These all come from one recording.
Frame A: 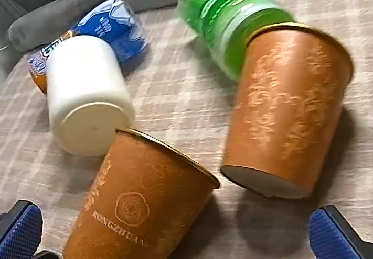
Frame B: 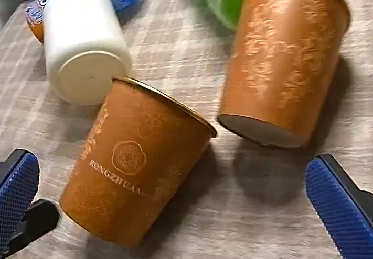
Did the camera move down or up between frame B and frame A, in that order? up
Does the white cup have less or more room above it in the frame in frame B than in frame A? less
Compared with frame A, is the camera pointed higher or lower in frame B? lower
